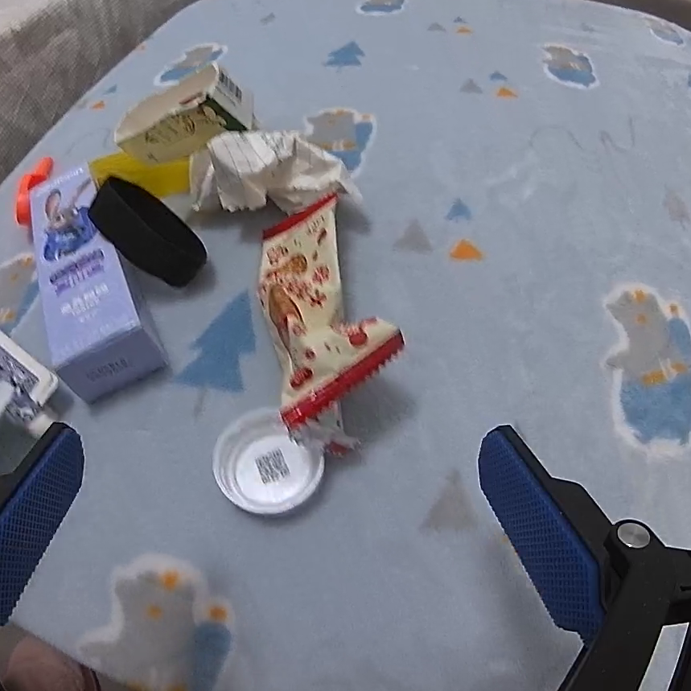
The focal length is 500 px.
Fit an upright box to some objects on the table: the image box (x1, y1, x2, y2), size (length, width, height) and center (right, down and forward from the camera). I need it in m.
- red cream snack packet: [258, 194, 404, 430], [0.117, 0.043, 0.045], [-0.012, -0.020, 0.198] m

